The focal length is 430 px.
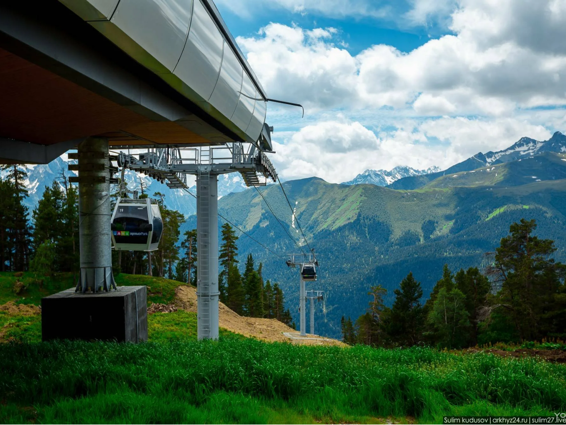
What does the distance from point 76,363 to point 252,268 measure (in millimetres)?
69138

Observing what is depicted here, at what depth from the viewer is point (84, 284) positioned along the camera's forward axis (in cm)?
1077

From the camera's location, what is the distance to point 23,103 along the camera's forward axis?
6.64 meters

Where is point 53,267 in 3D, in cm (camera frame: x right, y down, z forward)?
(-2063, 493, 3886)

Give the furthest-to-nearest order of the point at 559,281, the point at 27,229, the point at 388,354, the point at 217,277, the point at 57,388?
the point at 27,229 → the point at 559,281 → the point at 217,277 → the point at 388,354 → the point at 57,388

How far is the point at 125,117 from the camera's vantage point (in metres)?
8.34

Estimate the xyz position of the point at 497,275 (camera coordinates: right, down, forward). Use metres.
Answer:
(20.86, 6.11, 41.49)

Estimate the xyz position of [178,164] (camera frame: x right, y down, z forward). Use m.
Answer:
(-4.82, -2.21, 19.74)

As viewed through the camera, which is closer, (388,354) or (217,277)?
(388,354)

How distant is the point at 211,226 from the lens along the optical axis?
19.5m

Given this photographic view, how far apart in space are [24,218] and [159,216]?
47.1 meters

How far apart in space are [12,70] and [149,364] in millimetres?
4573

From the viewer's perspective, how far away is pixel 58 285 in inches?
1480

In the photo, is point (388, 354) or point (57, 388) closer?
point (57, 388)

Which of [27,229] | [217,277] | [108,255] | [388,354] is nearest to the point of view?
[388,354]

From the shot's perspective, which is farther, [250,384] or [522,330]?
[522,330]

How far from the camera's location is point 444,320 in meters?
49.1

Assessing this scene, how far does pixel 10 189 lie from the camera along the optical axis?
49.4 m

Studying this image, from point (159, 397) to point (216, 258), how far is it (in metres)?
14.9

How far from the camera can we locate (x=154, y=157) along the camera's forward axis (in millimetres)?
17685

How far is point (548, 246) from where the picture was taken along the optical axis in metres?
39.3

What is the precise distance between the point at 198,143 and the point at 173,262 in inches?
1888

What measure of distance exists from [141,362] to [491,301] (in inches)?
1931
